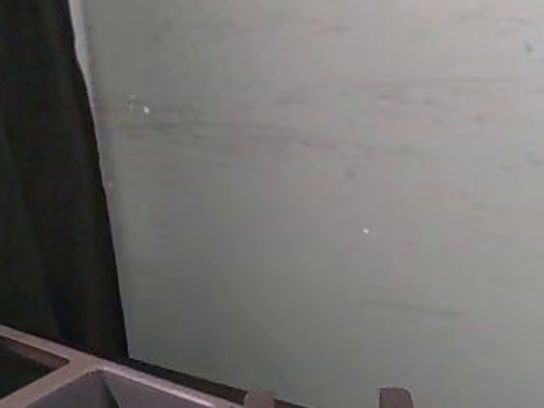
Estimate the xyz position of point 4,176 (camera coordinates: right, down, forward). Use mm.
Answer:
(-363, -37, 887)

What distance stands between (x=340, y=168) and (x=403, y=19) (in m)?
0.182

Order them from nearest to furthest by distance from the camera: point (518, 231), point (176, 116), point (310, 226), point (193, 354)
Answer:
point (518, 231), point (310, 226), point (176, 116), point (193, 354)

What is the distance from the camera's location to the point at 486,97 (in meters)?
0.646

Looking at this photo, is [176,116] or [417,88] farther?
[176,116]

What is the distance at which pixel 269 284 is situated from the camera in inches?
33.43

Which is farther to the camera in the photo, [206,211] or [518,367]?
[206,211]

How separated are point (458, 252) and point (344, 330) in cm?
18.4

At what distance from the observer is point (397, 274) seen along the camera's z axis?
752 millimetres

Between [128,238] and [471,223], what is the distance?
50.0cm

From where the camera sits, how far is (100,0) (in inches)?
34.25

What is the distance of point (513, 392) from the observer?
2.354 feet

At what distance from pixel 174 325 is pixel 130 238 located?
0.469 ft

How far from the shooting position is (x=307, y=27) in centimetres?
72.5

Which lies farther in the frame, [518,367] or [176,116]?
[176,116]

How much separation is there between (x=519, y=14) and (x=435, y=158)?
0.550 feet

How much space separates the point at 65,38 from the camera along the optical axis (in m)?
0.874

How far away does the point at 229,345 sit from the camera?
0.912 metres

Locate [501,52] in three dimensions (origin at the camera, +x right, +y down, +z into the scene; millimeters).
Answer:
(224, -148, 627)

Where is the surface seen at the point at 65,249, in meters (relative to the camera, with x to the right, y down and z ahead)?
(-0.291, 0.064, 0.930)

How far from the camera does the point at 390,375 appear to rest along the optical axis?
0.792 metres

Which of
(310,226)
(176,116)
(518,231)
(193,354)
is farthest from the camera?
(193,354)

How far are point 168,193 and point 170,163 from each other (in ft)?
0.142
